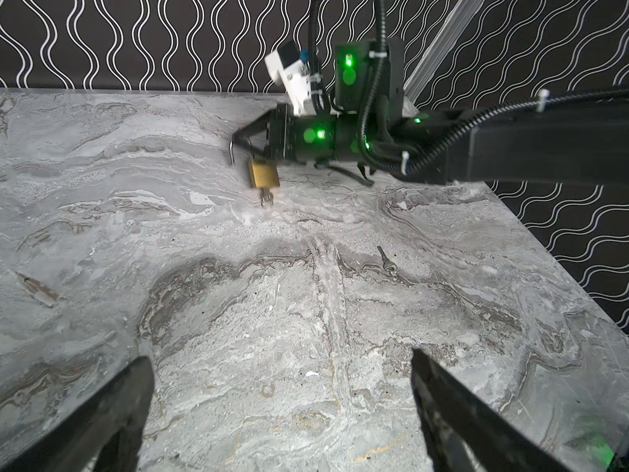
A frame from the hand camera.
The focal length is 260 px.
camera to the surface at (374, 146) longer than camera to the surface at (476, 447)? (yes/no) Yes.
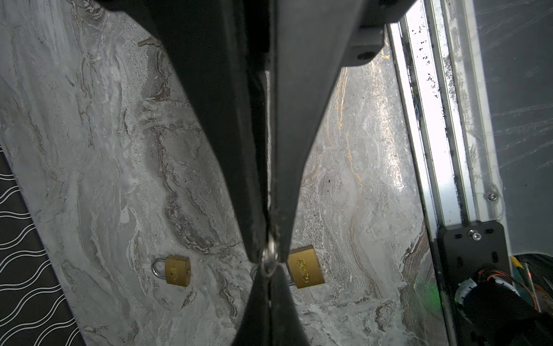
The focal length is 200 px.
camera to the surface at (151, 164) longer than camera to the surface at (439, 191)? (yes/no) Yes.
